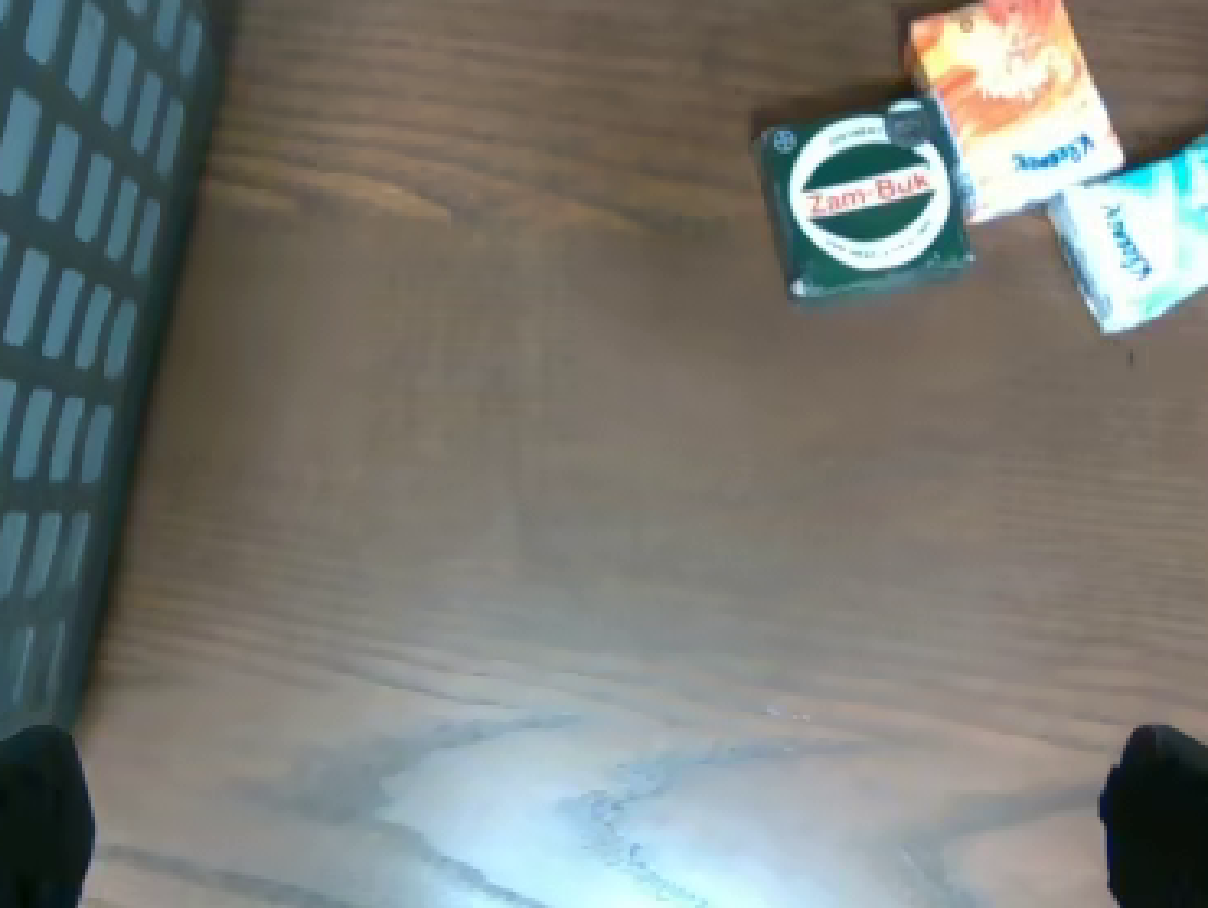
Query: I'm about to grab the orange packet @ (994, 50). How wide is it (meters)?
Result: approximately 0.050 meters
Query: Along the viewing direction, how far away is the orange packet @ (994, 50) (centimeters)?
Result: approximately 37.2 centimeters
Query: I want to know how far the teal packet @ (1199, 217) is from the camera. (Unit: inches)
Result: approximately 13.9 inches
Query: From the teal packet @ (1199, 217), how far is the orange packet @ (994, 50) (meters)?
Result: approximately 0.090 meters
